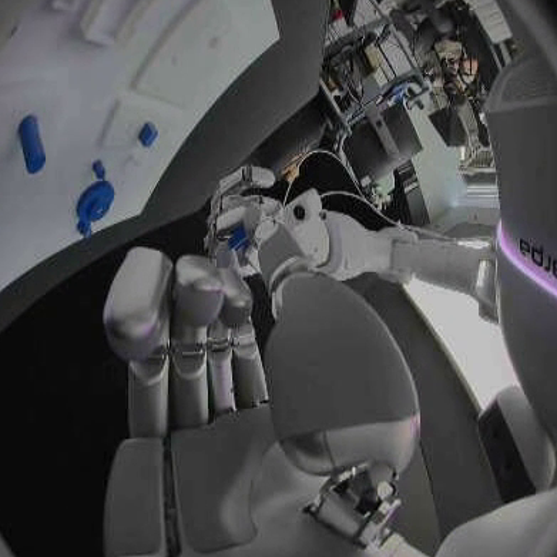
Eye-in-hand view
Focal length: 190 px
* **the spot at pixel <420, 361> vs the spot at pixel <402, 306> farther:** spot at pixel <402, 306>
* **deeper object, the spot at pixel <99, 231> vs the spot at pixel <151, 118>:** spot at pixel <99, 231>
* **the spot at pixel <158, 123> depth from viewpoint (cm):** 19.0
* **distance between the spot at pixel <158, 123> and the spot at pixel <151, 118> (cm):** 1.8
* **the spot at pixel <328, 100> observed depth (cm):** 100.1
